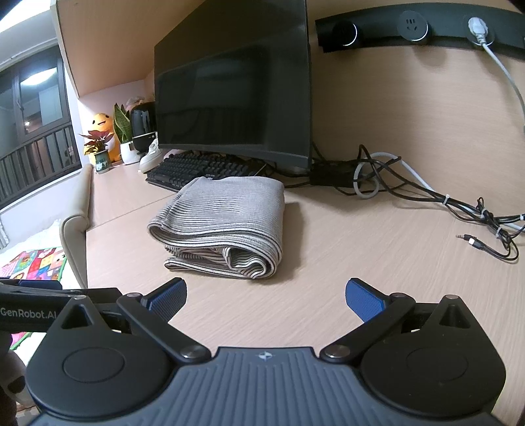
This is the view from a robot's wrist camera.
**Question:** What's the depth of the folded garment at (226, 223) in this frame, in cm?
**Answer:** About 27.5 cm.

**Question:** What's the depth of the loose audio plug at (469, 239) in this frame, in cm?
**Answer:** About 26.5 cm.

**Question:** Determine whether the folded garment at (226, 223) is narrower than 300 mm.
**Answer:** Yes.

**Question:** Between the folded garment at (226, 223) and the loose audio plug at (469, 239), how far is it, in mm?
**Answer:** About 341 mm.

